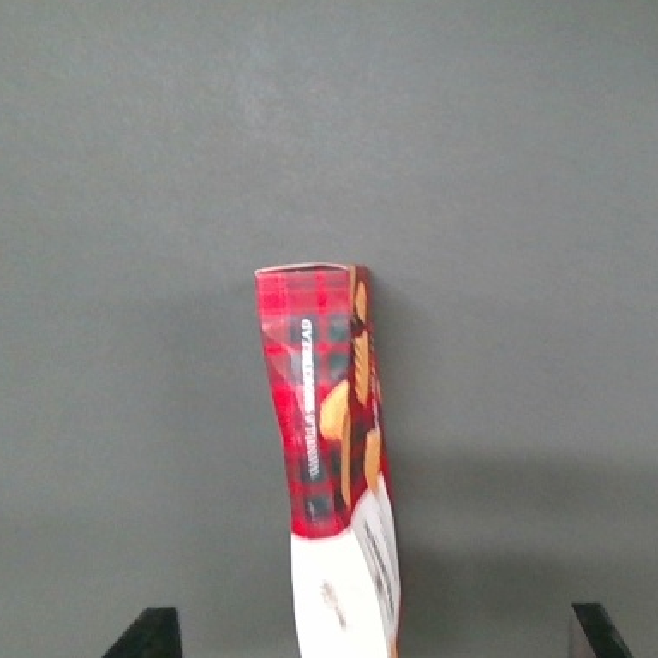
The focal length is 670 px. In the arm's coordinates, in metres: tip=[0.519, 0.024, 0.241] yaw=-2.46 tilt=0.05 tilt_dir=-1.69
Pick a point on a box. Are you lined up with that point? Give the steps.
Box: at (333, 492)
Where the gripper would land: (383, 434)
Gap right in the image ≈ -0.023 m
Gap up in the image ≈ -0.012 m
Image right, in the arm's axes = (cos(yaw), sin(yaw)) = (cos(-2.46), sin(-2.46)) = (-0.777, -0.630)
Image up, in the arm's axes = (-sin(yaw), cos(yaw)) = (0.630, -0.777)
Move = gap right × image right + gap up × image up = -0.023 × (-0.777, -0.630) + (-0.012) × (0.630, -0.777) = (0.010, 0.024) m
Goal = tip + move = (0.519, 0.024) + (0.010, 0.024) = (0.529, 0.048) m
Distance to move = √(0.010² + 0.024²) = 0.026 m
Lined up (within 0.02 m)? 0.026 ≥ 0.02, so no
